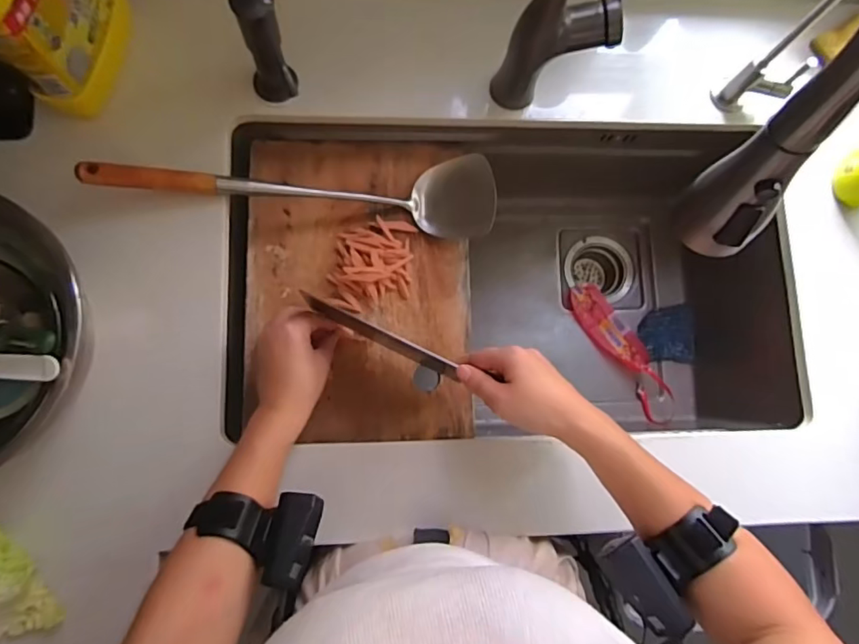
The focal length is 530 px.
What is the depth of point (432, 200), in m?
0.516
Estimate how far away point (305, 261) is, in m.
0.588
